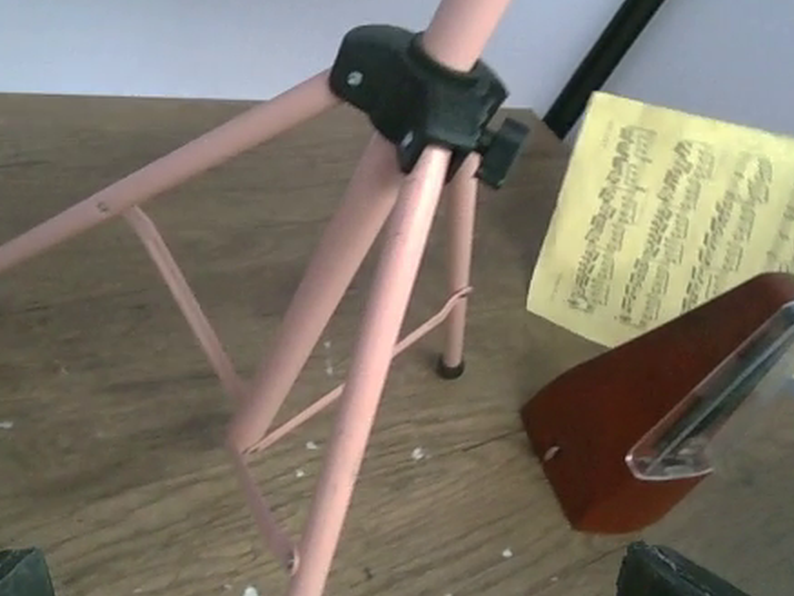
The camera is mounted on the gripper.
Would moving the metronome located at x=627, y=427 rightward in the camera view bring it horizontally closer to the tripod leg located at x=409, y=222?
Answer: no
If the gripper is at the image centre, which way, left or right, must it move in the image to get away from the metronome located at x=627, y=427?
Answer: left
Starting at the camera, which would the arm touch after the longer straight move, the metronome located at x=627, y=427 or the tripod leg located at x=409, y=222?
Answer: the metronome
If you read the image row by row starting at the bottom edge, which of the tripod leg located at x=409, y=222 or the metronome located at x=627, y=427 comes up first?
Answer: the metronome
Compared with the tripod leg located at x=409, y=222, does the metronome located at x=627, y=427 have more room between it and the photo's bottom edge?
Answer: no
